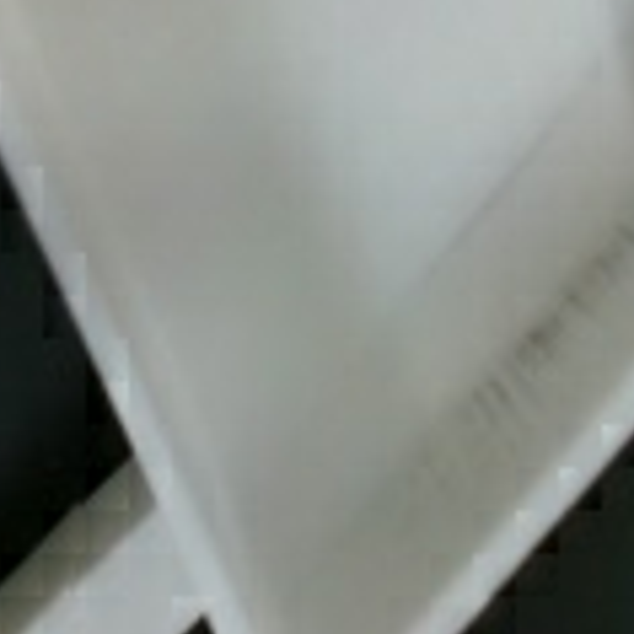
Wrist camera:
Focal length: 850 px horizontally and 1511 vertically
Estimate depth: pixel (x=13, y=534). Somewhere near 224mm.
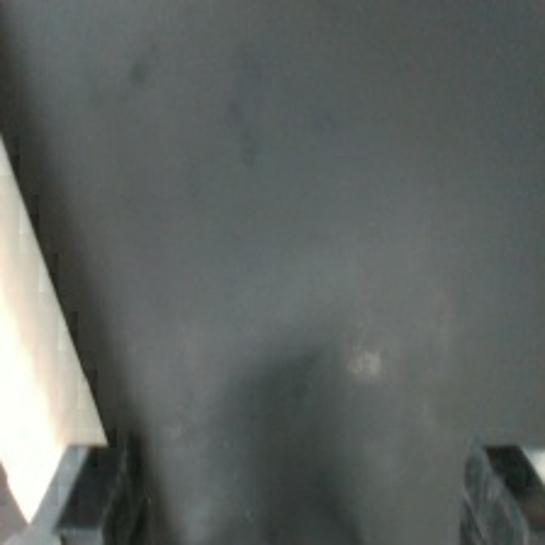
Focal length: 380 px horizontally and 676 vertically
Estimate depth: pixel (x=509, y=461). Somewhere near 78mm.
